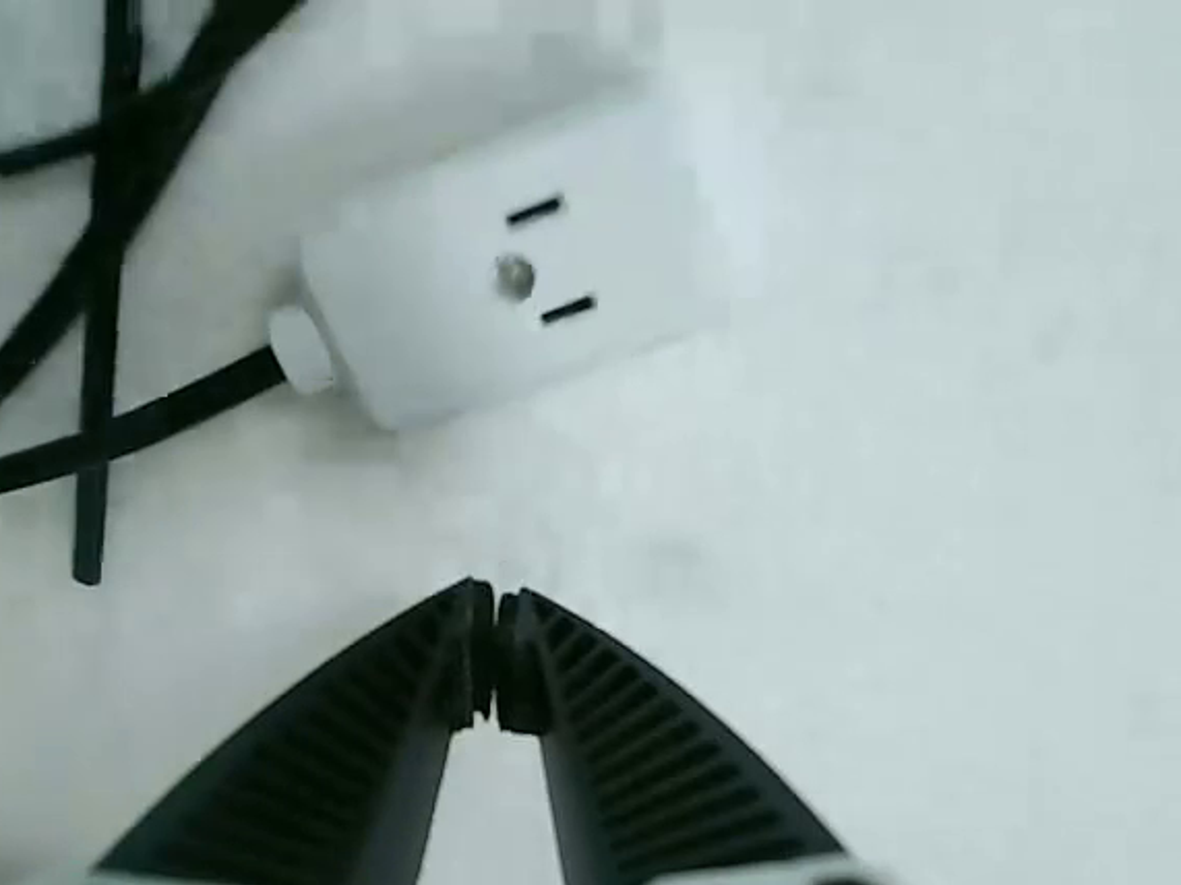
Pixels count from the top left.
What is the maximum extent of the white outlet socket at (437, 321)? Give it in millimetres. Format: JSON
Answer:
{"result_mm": 51}
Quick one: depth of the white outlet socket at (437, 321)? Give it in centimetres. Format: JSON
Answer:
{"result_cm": 12.1}
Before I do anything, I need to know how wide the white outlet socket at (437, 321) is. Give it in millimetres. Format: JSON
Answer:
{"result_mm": 31}
